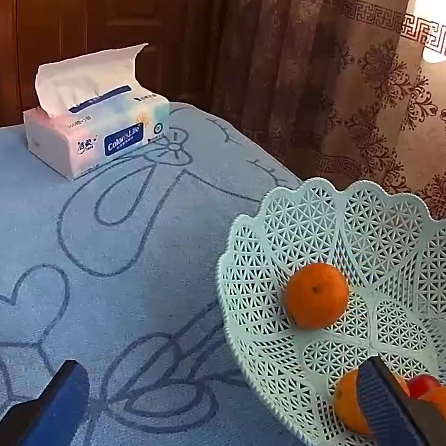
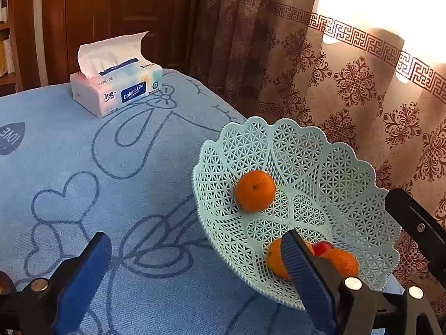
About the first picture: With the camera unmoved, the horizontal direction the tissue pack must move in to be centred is right.
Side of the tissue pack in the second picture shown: left.
